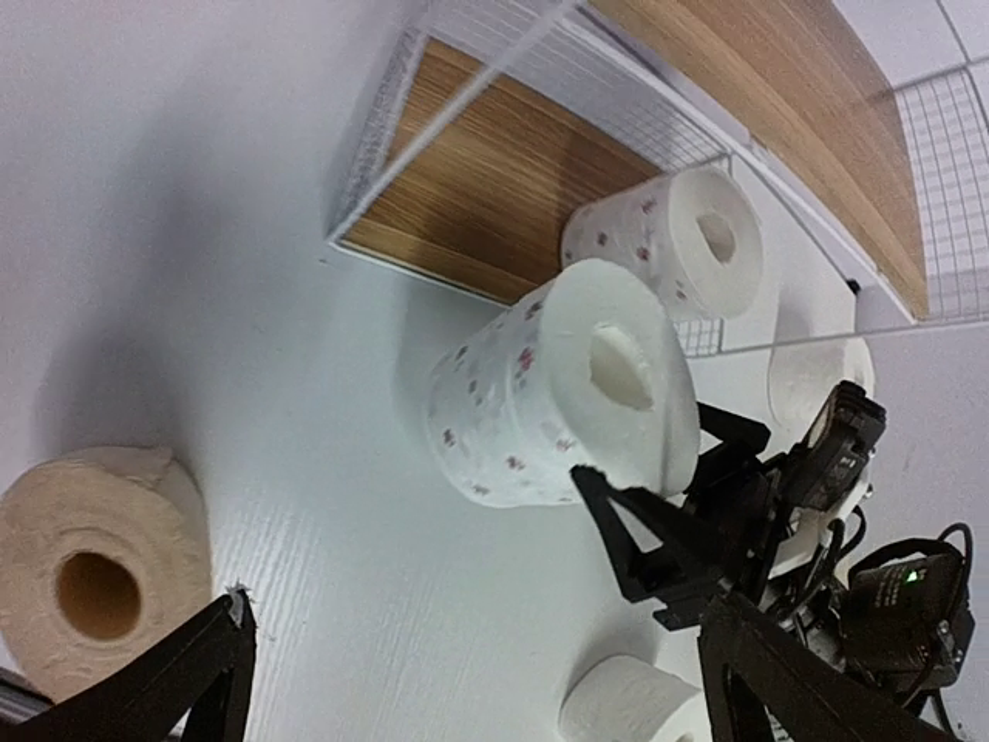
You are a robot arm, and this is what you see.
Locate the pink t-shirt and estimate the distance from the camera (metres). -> not in the image
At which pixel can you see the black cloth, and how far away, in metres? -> can't see any black cloth
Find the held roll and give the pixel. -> (564, 388)
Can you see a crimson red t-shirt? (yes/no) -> no
